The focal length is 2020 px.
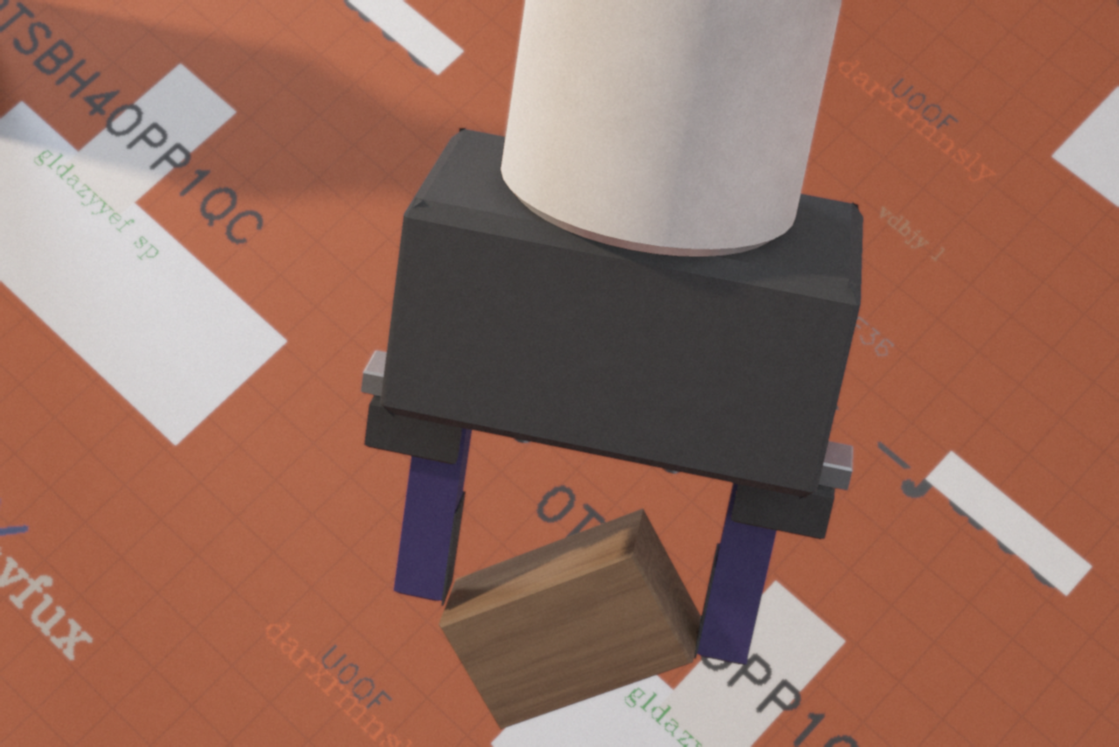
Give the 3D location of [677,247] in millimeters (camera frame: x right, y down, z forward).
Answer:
(24, -26, 416)

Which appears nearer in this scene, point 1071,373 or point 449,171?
point 449,171

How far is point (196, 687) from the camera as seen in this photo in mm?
701

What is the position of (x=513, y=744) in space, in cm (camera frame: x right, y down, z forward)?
(-1.6, 12.7, 69.2)

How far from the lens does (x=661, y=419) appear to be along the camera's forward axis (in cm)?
43.7

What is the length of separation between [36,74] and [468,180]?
40.8 centimetres

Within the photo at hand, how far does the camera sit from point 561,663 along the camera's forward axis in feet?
1.594

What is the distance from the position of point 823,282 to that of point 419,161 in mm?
379

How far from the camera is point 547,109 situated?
1.363 feet

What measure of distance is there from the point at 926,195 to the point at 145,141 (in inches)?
11.89

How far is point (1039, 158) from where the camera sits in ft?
2.543

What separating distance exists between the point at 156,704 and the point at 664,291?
0.346m

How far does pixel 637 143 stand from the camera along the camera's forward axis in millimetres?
406

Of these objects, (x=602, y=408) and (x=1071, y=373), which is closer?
(x=602, y=408)

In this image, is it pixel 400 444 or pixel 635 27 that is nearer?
pixel 635 27

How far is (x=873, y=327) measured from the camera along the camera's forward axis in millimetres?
749

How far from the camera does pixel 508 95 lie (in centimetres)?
78.9
